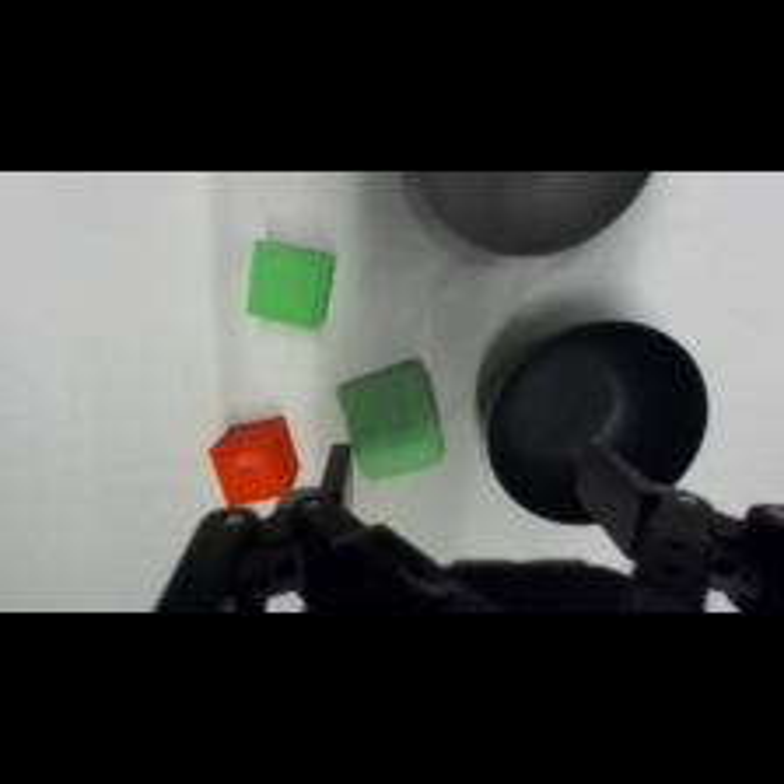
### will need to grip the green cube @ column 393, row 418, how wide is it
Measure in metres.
0.071 m

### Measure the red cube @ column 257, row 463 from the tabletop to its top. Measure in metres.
0.053 m

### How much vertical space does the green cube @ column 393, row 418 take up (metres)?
0.049 m

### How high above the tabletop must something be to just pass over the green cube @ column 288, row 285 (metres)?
0.053 m

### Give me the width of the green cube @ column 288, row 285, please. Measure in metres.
0.058 m

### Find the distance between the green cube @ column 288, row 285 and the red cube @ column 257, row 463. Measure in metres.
0.150 m

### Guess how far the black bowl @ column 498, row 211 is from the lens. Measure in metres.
0.345 m

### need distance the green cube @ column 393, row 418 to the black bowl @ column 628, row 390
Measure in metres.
0.214 m

